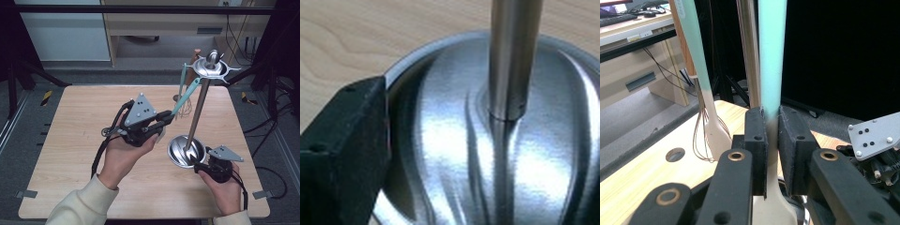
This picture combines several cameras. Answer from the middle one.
Question: Tell me which of point (394, 184) and point (547, 37) sits nearer to the lens.
Answer: point (394, 184)

Question: From the viewpoint of this shot, is point (348, 54) under 100 millimetres away?
Answer: Nope

Question: the depth at point (513, 60)? Give it in millimeters. Digits only.
Answer: 161

Question: point (368, 94) or point (413, 191) nearer to camera
Answer: point (368, 94)

